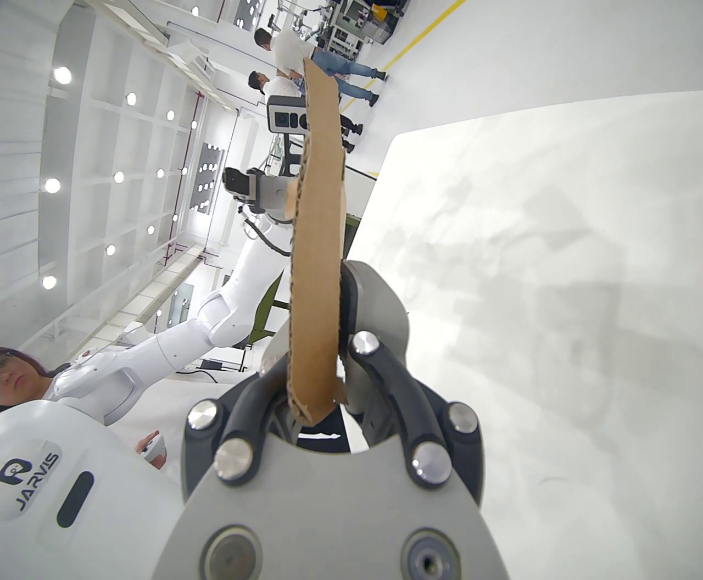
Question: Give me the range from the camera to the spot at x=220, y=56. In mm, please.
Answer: 3989 mm

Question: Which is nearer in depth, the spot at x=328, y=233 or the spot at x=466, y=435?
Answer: the spot at x=466, y=435

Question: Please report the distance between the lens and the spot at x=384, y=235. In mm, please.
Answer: 577 mm

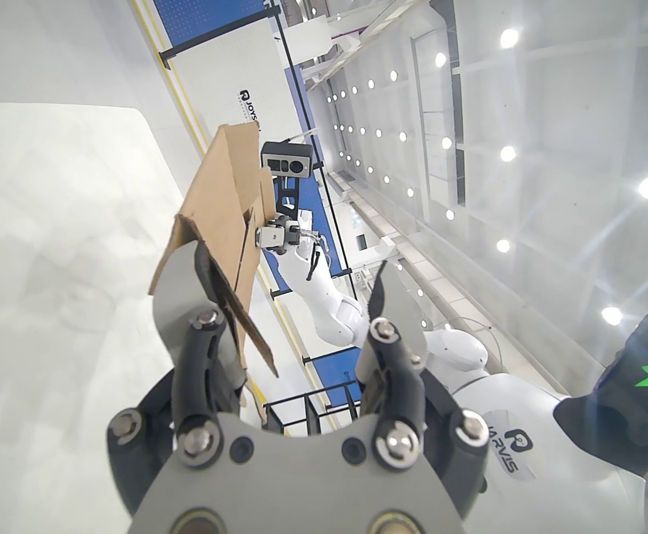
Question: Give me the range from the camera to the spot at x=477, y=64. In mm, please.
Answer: 3198 mm

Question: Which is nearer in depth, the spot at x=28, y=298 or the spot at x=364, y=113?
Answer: the spot at x=28, y=298

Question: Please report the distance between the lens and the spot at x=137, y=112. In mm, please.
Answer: 477 mm

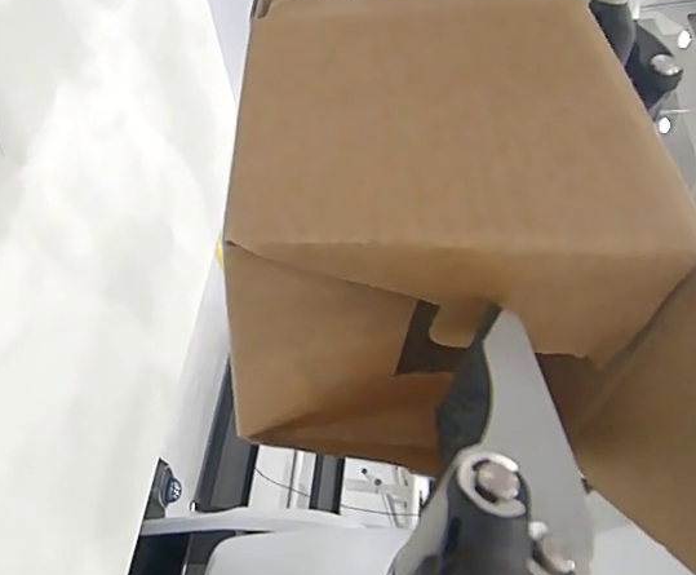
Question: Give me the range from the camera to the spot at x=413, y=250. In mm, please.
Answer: 112 mm

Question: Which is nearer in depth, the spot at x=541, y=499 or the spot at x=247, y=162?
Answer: the spot at x=541, y=499

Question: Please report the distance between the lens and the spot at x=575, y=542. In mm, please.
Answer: 94 mm

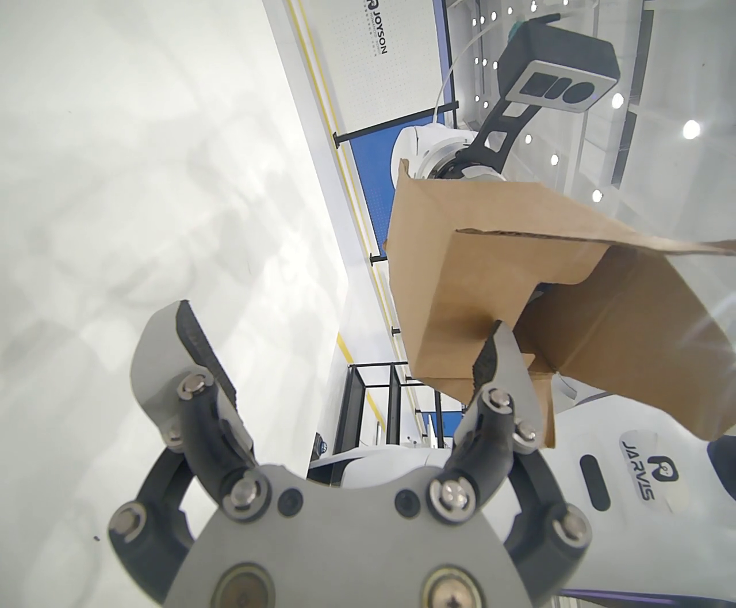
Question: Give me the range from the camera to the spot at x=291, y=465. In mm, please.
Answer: 385 mm

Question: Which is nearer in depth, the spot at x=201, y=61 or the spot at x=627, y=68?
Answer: the spot at x=201, y=61

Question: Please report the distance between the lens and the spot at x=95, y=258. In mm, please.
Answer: 171 mm

